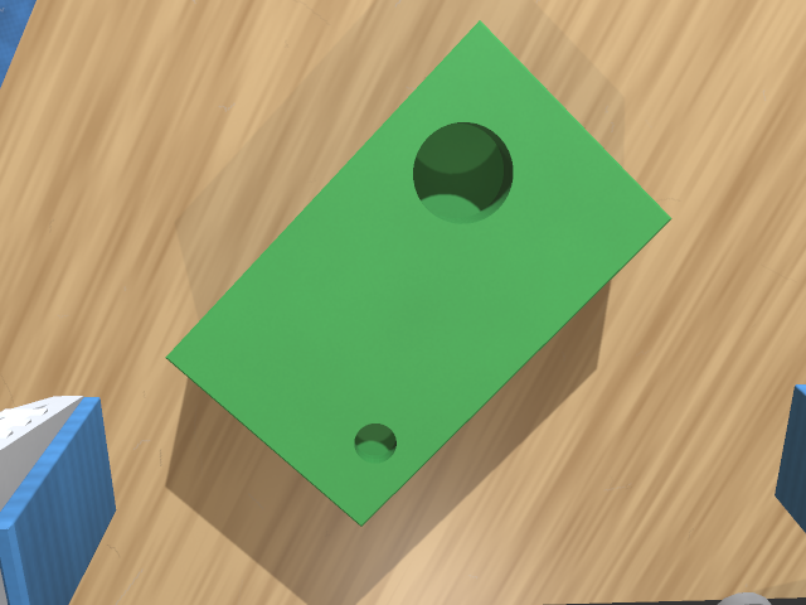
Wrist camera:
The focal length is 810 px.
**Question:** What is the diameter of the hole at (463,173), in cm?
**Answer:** approximately 2.2 cm

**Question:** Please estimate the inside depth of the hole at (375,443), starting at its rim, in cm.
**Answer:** approximately 0.5 cm

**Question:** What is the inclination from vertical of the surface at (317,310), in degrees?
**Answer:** approximately 90 deg

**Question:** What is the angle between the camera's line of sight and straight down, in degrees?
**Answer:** approximately 12 deg

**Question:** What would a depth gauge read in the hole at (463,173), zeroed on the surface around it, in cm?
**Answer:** approximately 1.4 cm

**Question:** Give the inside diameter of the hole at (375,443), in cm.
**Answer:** approximately 1.0 cm

